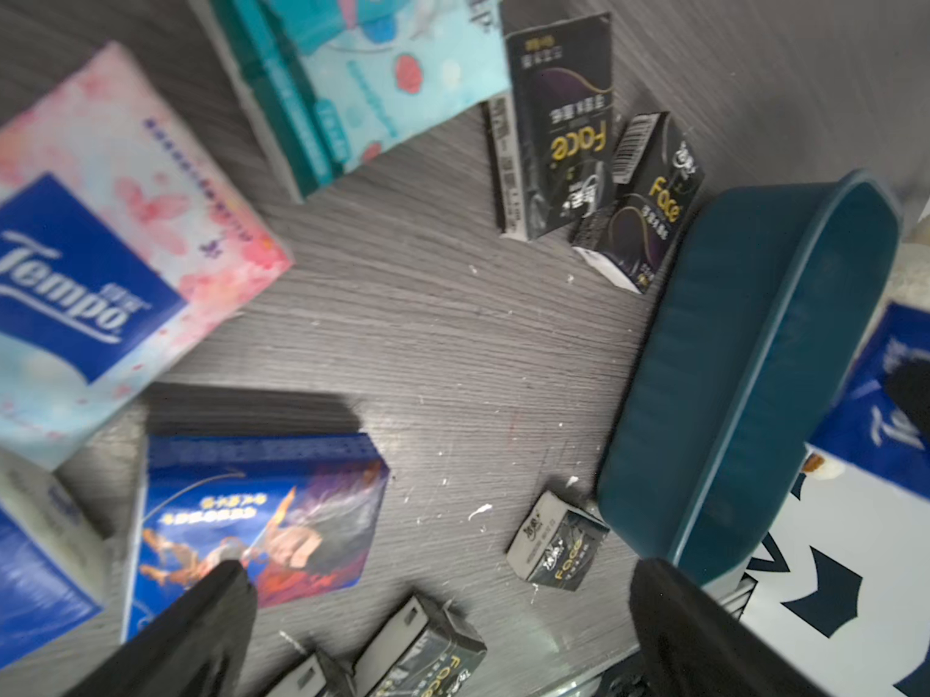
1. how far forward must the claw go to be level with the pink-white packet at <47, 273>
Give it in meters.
0.017 m.
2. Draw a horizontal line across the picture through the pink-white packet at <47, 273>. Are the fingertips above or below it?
Below.
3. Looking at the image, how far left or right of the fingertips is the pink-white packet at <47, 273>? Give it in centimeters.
7.7 cm left.
